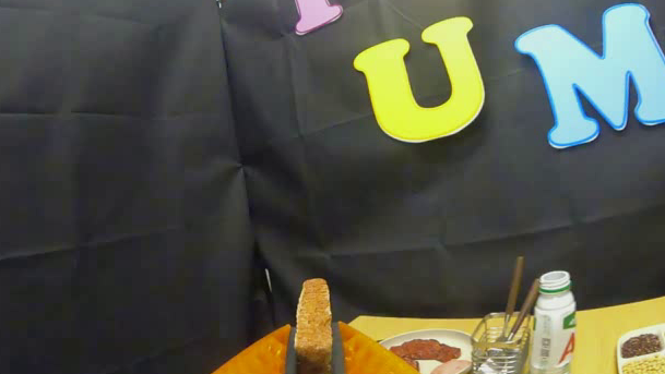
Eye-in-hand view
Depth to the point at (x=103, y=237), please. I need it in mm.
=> 746 millimetres.
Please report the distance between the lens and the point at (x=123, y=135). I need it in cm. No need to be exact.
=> 85 centimetres.
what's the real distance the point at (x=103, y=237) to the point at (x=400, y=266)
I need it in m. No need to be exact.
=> 0.76 metres.
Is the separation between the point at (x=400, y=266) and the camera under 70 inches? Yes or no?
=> Yes.
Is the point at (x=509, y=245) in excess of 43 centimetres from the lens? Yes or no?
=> Yes.
